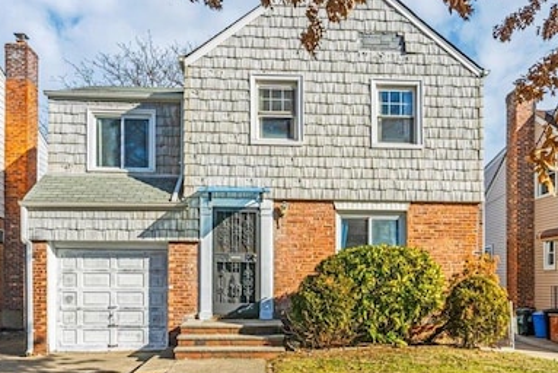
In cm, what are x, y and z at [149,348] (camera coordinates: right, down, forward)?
(-275, 346, 1031)

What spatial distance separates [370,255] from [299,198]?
2086mm

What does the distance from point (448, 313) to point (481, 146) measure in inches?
149

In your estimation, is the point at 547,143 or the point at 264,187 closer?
the point at 547,143

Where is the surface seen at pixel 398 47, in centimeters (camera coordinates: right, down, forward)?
(267, -309, 1100)

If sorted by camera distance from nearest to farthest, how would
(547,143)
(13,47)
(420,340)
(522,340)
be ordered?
(547,143) → (420,340) → (522,340) → (13,47)

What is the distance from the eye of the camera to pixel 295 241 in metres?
10.3

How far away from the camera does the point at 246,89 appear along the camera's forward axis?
10.8 meters

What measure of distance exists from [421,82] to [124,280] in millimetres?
7783

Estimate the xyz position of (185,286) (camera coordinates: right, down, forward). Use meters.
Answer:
(-1.93, 2.09, 10.14)

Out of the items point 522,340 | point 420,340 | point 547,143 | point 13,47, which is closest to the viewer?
point 547,143

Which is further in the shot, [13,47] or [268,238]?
[13,47]

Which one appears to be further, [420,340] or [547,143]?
[420,340]

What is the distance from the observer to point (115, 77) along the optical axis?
25.3 metres

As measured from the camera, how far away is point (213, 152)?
417 inches

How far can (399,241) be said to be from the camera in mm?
10466

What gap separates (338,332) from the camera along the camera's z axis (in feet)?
29.0

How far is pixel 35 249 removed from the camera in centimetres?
1018

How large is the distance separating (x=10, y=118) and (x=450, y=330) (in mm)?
13755

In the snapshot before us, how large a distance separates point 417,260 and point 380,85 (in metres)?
4.01

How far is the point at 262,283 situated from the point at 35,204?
4859 millimetres

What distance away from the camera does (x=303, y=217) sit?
1043 cm

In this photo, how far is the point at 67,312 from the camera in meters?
10.4
